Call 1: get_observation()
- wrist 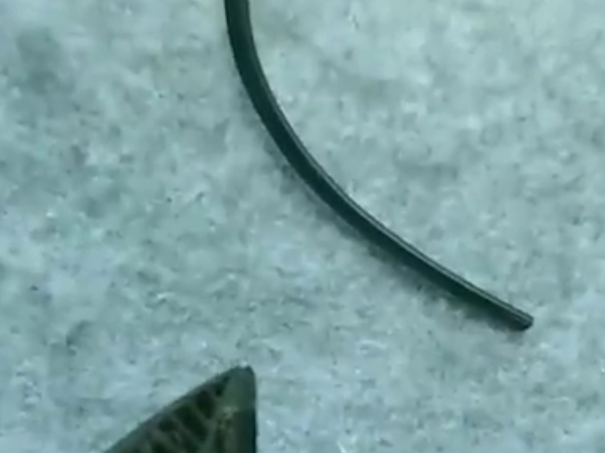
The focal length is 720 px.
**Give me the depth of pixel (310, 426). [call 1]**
About 5.7 inches

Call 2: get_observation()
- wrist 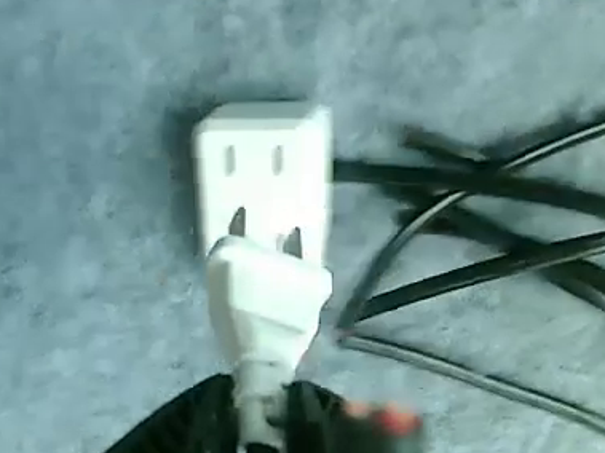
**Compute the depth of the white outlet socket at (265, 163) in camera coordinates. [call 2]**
About 6.7 inches

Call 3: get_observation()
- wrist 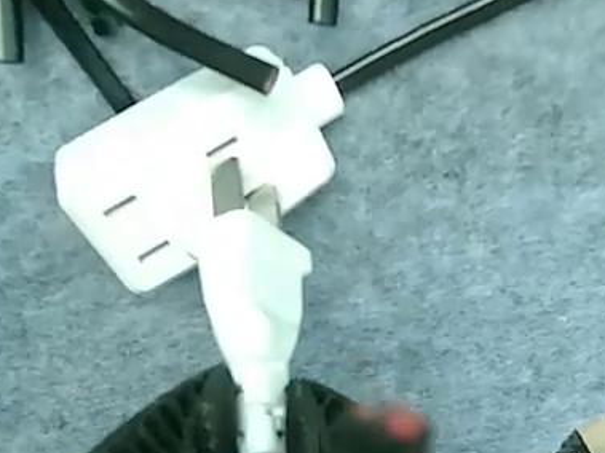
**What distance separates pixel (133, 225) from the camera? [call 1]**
About 5.7 inches

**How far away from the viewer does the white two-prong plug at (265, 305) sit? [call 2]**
About 5.3 inches

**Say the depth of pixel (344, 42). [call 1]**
About 5.8 inches

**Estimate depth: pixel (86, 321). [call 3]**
About 6.0 inches

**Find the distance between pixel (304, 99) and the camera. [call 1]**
About 5.8 inches

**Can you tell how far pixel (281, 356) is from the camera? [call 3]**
About 5.2 inches

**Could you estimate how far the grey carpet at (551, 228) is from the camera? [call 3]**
About 6.4 inches

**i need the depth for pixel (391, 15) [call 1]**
About 5.9 inches

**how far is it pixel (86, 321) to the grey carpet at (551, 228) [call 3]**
About 4.1 inches

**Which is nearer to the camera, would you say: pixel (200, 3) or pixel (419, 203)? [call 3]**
Pixel (200, 3)

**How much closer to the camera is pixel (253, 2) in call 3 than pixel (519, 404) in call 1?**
1.0 inches

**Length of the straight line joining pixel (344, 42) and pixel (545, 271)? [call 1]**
About 2.5 inches

